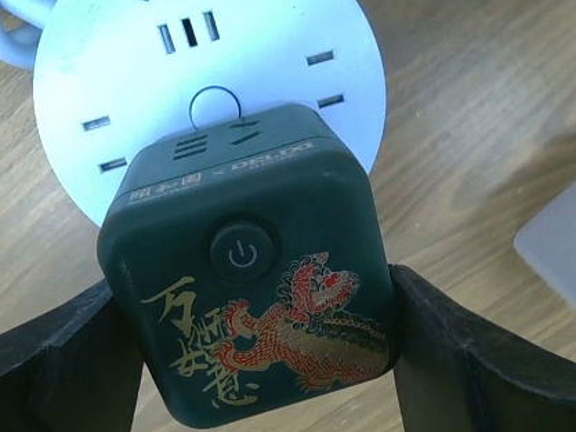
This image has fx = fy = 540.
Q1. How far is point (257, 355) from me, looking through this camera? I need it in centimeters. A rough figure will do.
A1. ~11 cm

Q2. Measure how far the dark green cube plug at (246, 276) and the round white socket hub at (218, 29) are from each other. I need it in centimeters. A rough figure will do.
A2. ~7 cm

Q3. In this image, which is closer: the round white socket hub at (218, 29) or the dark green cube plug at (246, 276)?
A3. the dark green cube plug

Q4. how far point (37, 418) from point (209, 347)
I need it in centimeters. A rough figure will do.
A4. ~4 cm

